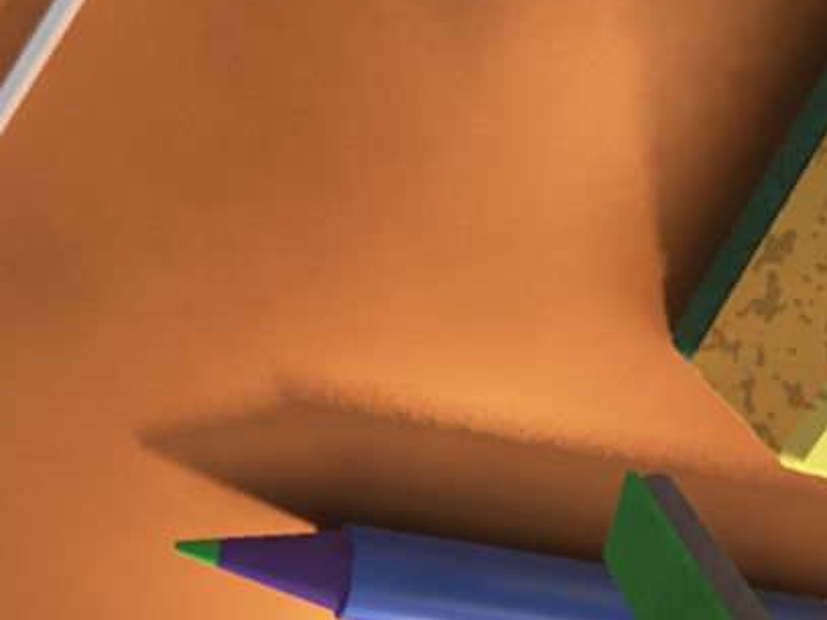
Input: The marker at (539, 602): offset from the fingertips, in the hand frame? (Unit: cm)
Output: Right: 4.6 centimeters, down: 3.8 centimeters, forward: 1.7 centimeters
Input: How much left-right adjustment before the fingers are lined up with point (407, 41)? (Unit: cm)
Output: Right: 1.8 centimeters
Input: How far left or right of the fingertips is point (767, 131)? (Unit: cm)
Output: Right: 7.3 centimeters
